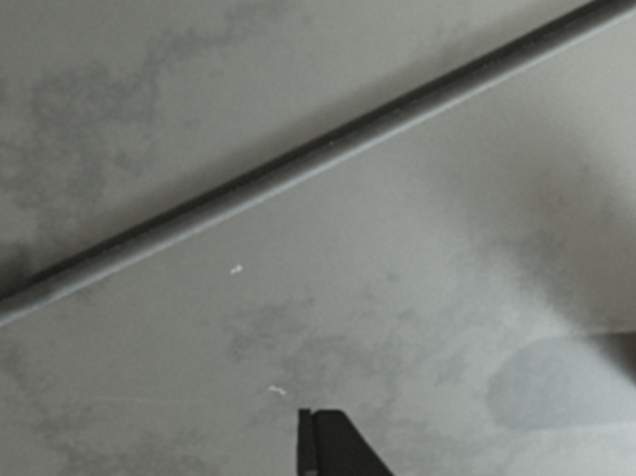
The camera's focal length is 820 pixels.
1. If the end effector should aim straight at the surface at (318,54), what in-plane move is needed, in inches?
Aligning the claw with the surface at (318,54) in the gripper frame takes 1.8in right and 2.2in up.
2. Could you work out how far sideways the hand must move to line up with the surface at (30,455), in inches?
Lining my fingers up with the surface at (30,455) takes a sideways move of 1.0in left.
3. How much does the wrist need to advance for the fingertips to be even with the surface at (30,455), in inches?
The forward offset of the surface at (30,455) from the gripper's fingertips along the gripper's axis is 1.8in.
